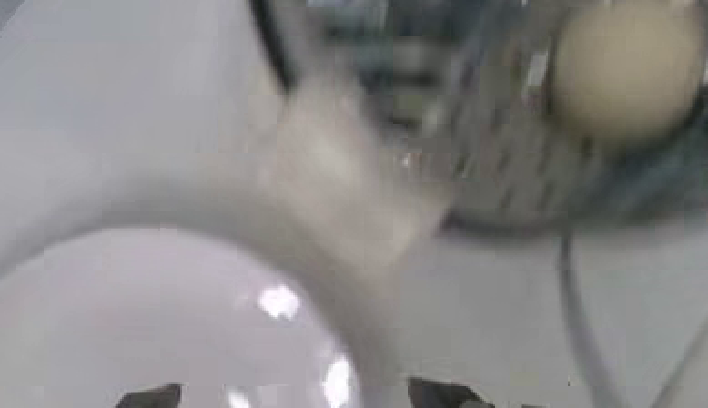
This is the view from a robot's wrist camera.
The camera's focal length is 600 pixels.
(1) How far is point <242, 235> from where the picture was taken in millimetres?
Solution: 447 millimetres
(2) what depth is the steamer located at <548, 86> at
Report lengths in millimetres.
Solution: 352 millimetres
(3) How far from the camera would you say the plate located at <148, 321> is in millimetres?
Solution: 416 millimetres
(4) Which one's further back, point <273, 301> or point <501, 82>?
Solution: Point <273, 301>
